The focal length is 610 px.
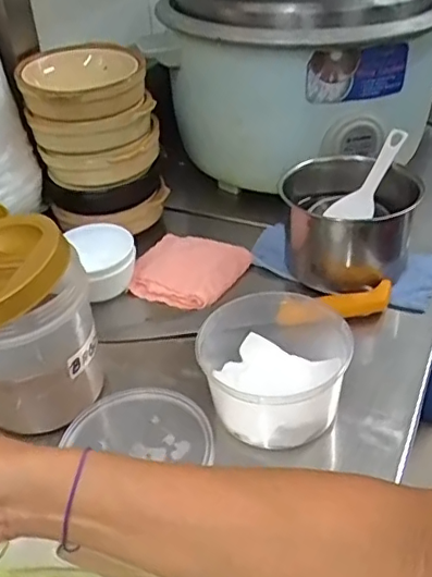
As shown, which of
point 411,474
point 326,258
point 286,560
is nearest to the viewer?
point 286,560

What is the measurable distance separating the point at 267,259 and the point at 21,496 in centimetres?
54.6

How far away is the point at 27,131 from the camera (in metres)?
0.801

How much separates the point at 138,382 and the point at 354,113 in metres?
0.491

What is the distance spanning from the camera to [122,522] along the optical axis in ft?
1.070

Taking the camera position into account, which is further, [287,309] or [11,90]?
[11,90]

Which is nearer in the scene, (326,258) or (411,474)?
(326,258)

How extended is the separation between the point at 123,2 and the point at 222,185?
0.390 metres

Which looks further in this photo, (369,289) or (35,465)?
(369,289)

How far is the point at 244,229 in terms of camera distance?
3.049ft

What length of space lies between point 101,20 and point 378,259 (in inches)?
28.46

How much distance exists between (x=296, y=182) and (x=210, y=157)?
195 millimetres

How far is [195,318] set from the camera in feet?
2.448

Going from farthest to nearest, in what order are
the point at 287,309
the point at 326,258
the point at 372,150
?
the point at 372,150
the point at 326,258
the point at 287,309

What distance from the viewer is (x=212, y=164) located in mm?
982

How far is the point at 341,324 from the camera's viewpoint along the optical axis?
600mm

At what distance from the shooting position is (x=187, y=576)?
32.8cm

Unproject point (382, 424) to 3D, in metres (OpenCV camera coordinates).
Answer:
(0.165, 0.134, 0.602)

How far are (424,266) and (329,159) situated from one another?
0.191 meters

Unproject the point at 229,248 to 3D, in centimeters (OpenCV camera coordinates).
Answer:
(1.8, -5.4, 82.5)

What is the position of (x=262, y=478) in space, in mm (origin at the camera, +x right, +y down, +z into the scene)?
(26, 104, 336)

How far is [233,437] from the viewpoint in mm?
594

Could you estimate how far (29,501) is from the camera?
1.066 ft
